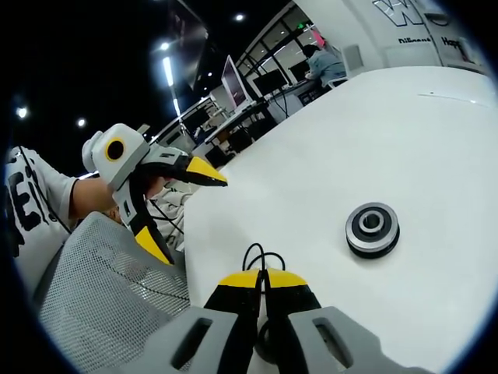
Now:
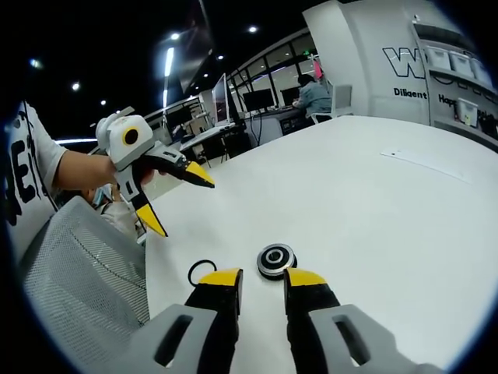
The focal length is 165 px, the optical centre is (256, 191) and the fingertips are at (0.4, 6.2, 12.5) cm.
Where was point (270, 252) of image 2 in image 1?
[363, 218]
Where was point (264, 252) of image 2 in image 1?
[354, 219]
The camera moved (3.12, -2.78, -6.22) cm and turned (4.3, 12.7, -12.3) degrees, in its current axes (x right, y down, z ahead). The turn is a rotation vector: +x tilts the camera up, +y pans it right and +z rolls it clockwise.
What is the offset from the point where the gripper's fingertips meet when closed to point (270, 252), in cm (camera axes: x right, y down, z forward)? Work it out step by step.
Match in image 1: (363, 218)
Lens distortion: too large to triangulate
Depth ≈ 17.3 cm
Right of the camera ≈ 1.5 cm
Down from the camera ≈ 6.7 cm
From the fingertips = (right, down, depth) - fingertips = (1.5, 6.7, 17.3) - (0.4, 6.2, 12.5) = (1.1, 0.5, 4.8) cm
Between the fingers? no
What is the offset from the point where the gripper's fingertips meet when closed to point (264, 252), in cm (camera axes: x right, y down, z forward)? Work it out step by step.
Match in image 1: (354, 219)
Lens distortion: too large to triangulate
Depth ≈ 17.6 cm
Right of the camera ≈ 0.9 cm
Down from the camera ≈ 6.8 cm
From the fingertips = (right, down, depth) - fingertips = (0.9, 6.8, 17.6) - (0.4, 6.2, 12.5) = (0.5, 0.6, 5.1) cm
Between the fingers? no
